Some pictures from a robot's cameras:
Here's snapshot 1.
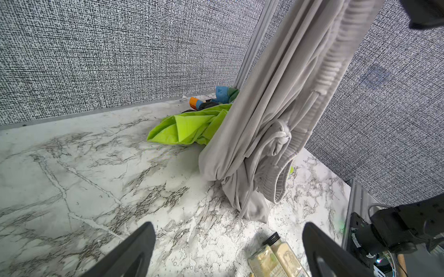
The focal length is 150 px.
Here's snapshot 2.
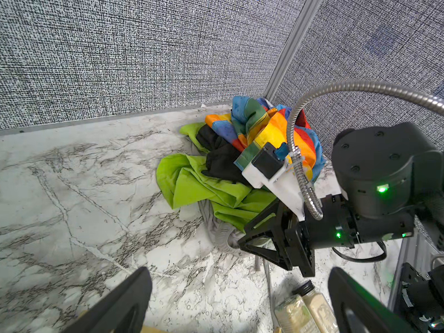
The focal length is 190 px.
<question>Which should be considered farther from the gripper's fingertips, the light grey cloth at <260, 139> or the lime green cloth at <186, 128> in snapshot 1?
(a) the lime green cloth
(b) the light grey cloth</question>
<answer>(a) the lime green cloth</answer>
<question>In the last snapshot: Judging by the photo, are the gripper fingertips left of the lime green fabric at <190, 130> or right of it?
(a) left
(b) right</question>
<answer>(b) right</answer>
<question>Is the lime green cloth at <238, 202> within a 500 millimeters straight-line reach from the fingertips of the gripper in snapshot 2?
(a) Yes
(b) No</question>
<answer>(a) Yes</answer>
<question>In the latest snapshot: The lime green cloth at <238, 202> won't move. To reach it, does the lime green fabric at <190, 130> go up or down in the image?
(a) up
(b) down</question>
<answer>(b) down</answer>
